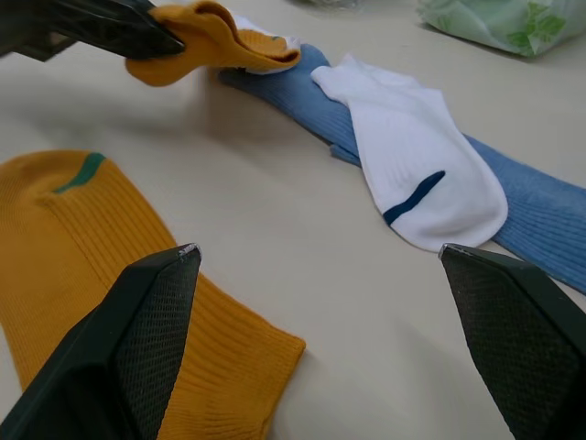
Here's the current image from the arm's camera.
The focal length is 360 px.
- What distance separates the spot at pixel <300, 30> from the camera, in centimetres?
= 39.0
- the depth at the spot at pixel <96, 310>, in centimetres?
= 6.5
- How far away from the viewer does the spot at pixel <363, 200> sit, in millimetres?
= 214
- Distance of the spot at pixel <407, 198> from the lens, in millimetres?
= 201
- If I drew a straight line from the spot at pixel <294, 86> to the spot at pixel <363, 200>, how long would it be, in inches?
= 5.1
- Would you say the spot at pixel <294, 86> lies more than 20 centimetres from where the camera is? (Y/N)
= Y
